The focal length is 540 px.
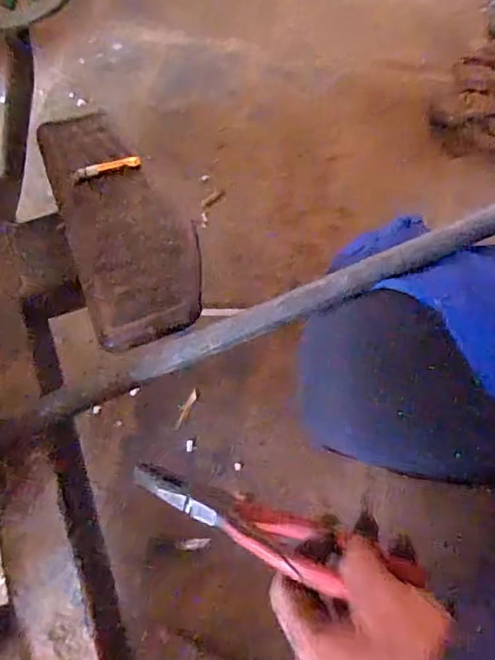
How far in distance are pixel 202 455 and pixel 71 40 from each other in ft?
2.31

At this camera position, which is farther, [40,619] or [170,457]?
[170,457]

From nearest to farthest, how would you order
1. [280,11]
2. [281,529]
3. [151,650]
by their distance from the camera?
1. [281,529]
2. [151,650]
3. [280,11]

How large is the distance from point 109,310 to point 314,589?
0.745ft

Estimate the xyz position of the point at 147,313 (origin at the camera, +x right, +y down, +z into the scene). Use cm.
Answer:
(-7.0, -1.1, 38.0)

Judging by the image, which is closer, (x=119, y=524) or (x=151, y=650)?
(x=151, y=650)

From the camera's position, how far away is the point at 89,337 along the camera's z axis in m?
0.38

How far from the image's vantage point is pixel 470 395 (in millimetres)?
323

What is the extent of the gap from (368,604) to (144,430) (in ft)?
1.27

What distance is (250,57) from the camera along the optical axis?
0.79m

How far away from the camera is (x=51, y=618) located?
324 millimetres

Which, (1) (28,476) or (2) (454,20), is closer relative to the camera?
(1) (28,476)

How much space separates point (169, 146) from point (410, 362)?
0.53m

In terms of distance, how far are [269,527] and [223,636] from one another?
27.9 cm

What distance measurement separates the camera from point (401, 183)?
734 millimetres

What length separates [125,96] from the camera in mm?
769

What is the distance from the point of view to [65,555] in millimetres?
339

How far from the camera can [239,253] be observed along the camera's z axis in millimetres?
709

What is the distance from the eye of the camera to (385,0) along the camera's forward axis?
2.865 ft

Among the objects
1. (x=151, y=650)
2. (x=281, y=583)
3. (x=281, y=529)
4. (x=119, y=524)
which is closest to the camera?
(x=281, y=583)

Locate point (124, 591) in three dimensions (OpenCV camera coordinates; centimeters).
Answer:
(-12.5, 26.7, 54.6)

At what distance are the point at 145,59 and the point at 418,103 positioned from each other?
0.40 m

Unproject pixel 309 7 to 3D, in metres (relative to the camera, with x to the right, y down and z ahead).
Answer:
(0.096, -0.500, 0.837)
